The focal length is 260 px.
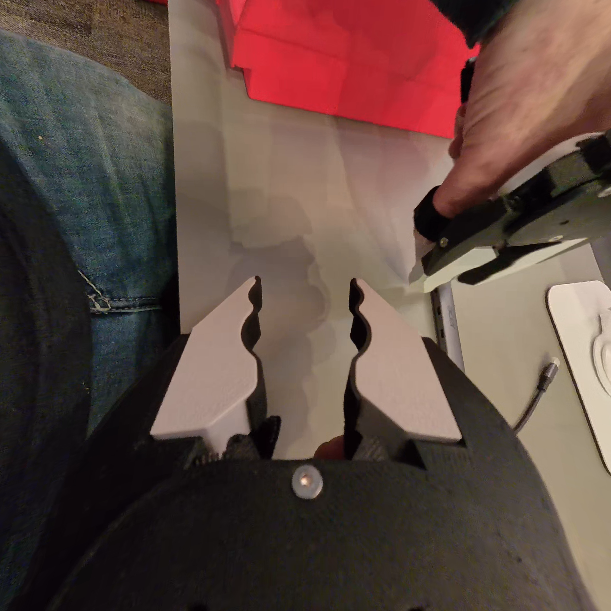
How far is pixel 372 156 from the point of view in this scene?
0.27m

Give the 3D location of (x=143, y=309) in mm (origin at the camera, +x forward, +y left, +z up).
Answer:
(197, 124, -3)

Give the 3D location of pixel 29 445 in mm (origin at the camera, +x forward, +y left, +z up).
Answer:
(133, 143, -73)

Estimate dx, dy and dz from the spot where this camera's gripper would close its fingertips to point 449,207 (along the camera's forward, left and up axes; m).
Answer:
(0.001, -0.086, 0.044)

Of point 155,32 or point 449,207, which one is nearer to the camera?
point 449,207

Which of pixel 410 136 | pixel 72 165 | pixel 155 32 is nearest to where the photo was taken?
pixel 72 165

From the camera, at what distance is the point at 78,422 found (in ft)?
0.50

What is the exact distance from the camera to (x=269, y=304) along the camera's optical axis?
0.19 meters

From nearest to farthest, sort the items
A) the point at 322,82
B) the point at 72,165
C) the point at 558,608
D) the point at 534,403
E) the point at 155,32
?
1. the point at 558,608
2. the point at 72,165
3. the point at 322,82
4. the point at 534,403
5. the point at 155,32

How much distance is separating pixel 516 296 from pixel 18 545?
1.451ft

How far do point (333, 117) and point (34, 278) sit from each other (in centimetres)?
27.4

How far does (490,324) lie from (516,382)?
0.207ft

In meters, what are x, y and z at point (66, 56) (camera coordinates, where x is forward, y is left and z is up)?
(0.192, 0.179, 0.187)

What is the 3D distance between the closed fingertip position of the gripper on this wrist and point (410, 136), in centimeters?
26.0

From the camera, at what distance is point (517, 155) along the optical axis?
12.9cm

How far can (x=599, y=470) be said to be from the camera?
0.909 ft

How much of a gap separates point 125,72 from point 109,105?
109.6cm

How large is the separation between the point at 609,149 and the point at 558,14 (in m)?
0.07

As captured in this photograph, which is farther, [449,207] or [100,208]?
[100,208]

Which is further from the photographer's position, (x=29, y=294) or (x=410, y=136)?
(x=410, y=136)

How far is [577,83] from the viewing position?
0.11 meters

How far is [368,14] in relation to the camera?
6.76 inches

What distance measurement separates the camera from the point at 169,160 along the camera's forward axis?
237 millimetres

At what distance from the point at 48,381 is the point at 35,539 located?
0.08m

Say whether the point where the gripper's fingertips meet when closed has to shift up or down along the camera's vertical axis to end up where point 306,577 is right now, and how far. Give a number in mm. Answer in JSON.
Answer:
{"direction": "down", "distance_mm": 56}

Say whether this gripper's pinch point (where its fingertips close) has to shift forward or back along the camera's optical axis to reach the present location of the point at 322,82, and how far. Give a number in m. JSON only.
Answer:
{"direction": "forward", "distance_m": 0.064}

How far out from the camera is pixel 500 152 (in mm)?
131
